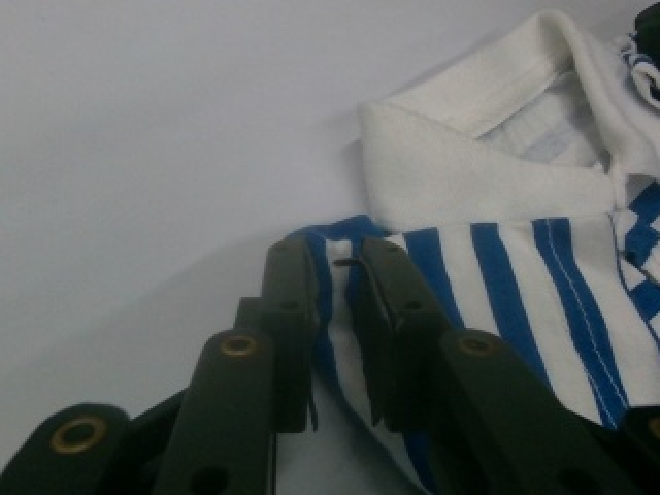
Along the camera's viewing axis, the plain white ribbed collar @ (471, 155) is 11.7 cm out.
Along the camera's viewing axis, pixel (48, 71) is 12.7 cm out.
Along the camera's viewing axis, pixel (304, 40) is 16.6 cm out.
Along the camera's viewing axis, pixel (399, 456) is 8.4 cm out.
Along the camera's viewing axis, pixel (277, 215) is 12.3 cm out.
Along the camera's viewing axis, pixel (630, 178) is 14.6 cm out.
